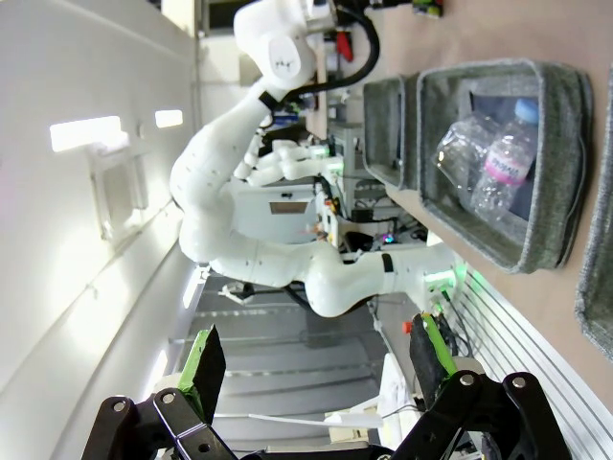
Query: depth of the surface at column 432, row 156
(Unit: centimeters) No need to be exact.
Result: 53 centimeters
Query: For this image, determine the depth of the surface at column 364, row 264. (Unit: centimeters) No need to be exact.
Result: 87 centimeters
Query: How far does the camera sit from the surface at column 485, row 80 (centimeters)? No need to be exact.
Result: 41 centimeters
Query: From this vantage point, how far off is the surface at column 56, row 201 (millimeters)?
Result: 1876 millimeters
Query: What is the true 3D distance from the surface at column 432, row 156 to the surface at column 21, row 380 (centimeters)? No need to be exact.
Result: 216 centimeters
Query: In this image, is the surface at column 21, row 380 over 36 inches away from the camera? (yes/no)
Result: yes
